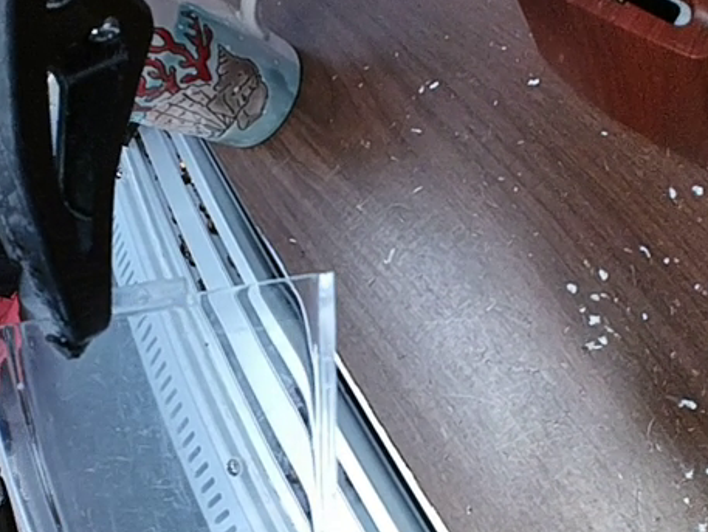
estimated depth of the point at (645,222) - 17 centimeters
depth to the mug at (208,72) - 25 centimeters
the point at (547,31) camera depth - 17 centimeters
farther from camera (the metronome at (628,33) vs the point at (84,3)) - the metronome at (628,33)
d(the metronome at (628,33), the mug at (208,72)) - 20 centimeters
